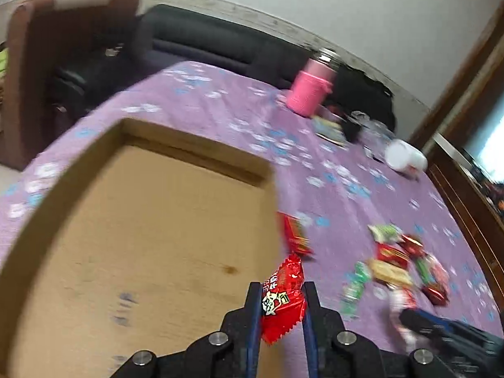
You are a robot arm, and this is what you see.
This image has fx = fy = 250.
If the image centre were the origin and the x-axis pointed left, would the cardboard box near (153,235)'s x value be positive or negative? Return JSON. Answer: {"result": "positive"}
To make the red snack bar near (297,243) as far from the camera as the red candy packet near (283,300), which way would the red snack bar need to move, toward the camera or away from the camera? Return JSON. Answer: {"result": "toward the camera"}
